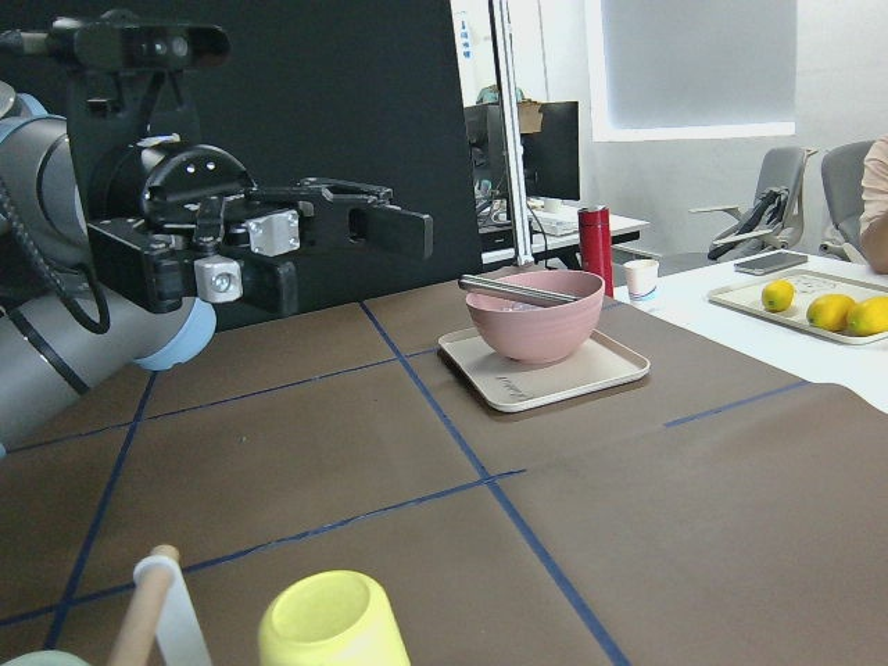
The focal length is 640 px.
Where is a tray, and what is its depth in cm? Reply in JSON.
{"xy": [602, 364], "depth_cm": 86.9}
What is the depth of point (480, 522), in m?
0.58
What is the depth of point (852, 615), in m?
0.43
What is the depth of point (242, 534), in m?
0.62
